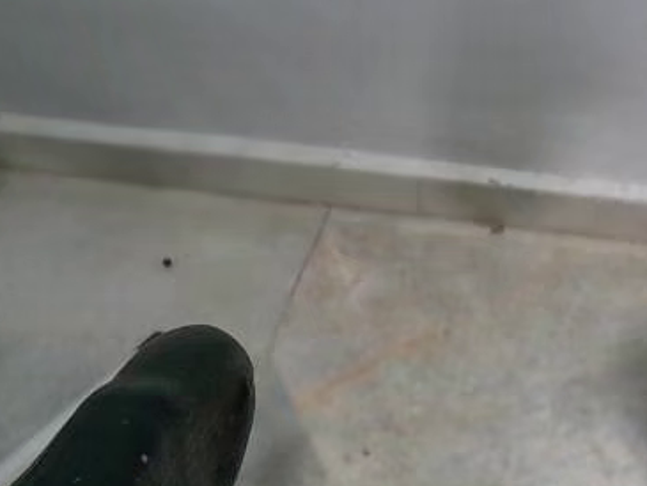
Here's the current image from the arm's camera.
As the crow flies, the floor located at (435, 364) to the point at (429, 305) is 62 millimeters.
Along the camera's viewing axis, the floor located at (435, 364) is 711 millimeters out.
Along the camera's viewing axis, the point at (429, 305) is 737 millimeters out.
The z-distance from the camera to the point at (383, 362) is 723 millimeters.
The distance separating the point at (548, 197) and the point at (440, 407) is roughly 229 millimeters.
